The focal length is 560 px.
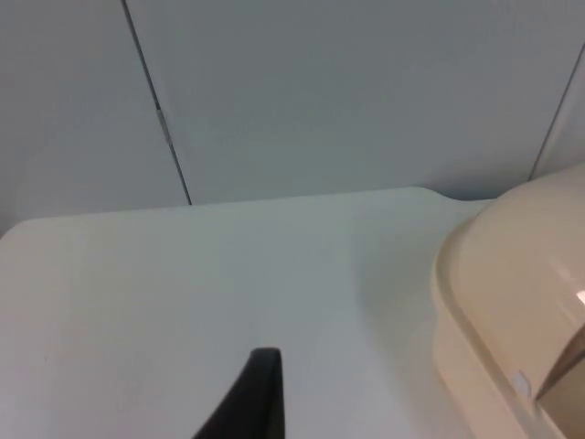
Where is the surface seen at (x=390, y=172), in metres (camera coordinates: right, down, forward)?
(0.108, -0.066, 0.641)

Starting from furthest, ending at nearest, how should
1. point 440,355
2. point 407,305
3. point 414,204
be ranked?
point 414,204 > point 407,305 > point 440,355

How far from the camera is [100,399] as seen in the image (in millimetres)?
518

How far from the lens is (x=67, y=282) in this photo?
60.3cm

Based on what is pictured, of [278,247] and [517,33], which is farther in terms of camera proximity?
[278,247]

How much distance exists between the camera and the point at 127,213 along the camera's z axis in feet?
2.167

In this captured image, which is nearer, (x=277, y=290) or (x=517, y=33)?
(x=517, y=33)

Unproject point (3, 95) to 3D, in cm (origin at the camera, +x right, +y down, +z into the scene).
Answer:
(-26.5, -12.1, 51.2)

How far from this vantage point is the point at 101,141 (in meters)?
0.566

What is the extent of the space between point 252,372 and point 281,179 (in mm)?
512

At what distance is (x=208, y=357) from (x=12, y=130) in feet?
0.949

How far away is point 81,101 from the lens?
52.3 cm

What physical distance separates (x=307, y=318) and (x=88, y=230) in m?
0.278

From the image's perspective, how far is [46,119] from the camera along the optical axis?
1.766ft

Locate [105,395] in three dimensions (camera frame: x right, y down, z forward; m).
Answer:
(-0.175, 0.152, 0.520)

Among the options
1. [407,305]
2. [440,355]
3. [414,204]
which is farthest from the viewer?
[414,204]

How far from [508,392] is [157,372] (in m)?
0.316

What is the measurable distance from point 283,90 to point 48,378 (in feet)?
1.150

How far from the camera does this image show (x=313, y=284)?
1.925 feet

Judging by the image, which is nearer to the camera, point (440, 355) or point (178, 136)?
point (440, 355)

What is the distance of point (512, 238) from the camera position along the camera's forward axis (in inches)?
14.01

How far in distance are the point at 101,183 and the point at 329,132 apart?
0.838 ft

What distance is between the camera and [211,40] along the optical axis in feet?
1.582
